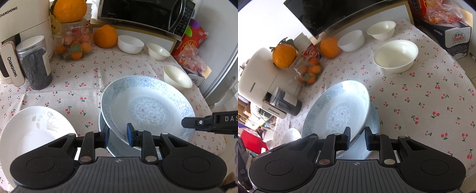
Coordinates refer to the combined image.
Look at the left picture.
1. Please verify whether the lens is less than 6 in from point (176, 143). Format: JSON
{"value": true}
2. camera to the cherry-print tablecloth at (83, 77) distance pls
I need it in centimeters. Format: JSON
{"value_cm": 25.0}
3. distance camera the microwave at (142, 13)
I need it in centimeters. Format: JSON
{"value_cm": 31.4}
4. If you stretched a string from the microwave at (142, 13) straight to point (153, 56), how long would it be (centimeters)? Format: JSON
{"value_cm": 18.1}
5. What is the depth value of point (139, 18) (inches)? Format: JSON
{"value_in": 13.0}
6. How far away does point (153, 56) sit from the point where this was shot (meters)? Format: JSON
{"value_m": 0.377}
